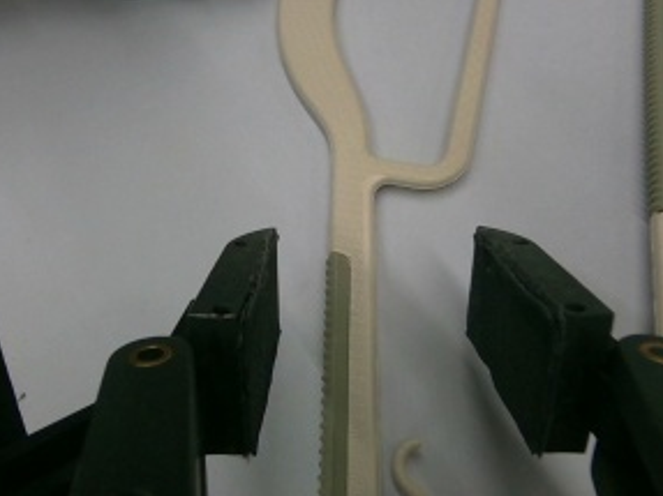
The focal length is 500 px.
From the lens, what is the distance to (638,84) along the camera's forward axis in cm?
13.6

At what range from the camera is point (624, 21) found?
5.72 inches

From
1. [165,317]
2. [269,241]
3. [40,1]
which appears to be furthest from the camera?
[40,1]

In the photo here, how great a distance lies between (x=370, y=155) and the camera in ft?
0.44

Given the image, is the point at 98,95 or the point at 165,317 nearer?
the point at 165,317

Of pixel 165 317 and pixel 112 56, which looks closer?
pixel 165 317

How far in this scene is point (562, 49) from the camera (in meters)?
0.14

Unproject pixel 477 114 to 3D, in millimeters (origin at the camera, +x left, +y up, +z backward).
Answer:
(-40, 37, -137)

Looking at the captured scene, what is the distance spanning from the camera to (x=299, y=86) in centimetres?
14.7

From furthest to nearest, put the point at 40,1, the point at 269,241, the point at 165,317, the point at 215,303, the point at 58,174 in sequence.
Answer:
the point at 40,1 > the point at 58,174 > the point at 165,317 > the point at 269,241 > the point at 215,303

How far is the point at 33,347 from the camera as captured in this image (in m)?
0.12

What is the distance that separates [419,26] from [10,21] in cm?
14.7

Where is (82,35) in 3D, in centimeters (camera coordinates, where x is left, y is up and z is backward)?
(8.7, 7.4, -17.2)

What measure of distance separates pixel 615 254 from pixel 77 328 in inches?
5.20

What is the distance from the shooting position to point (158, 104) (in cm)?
15.4

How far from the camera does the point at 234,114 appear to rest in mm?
149

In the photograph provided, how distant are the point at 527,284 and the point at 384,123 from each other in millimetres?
78

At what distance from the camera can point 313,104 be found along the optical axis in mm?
143

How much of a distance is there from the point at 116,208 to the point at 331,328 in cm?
7.2

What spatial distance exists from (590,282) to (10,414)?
220 mm

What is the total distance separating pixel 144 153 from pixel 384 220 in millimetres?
74

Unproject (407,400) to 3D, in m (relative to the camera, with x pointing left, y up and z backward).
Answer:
(-0.017, -0.033, -0.110)
